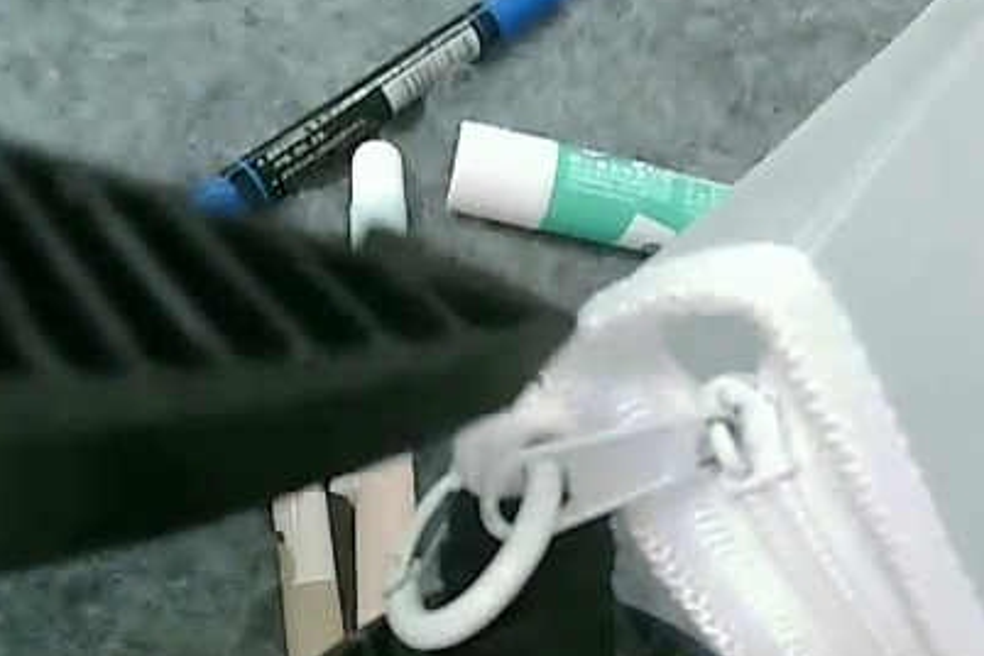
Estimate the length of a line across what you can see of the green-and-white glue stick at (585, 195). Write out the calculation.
Physical size ~ 1.9 cm
Endpoints: (576, 237), (595, 153)
Apparent size = sqrt((595 - 576)**2 + (237 - 153)**2) = 86 px
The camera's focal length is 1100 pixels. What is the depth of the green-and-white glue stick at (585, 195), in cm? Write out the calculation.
Distance from the camera = focal length * physical size / apparent size = 1100 * 1.9 / 86 = 24.3 cm
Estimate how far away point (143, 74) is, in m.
0.246
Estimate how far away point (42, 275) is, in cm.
7.5
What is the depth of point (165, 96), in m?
0.245
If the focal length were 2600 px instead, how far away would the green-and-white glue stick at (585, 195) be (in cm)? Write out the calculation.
Distance from the camera = focal length * physical size / apparent size = 2600 * 1.9 / 86 = 57.4 cm
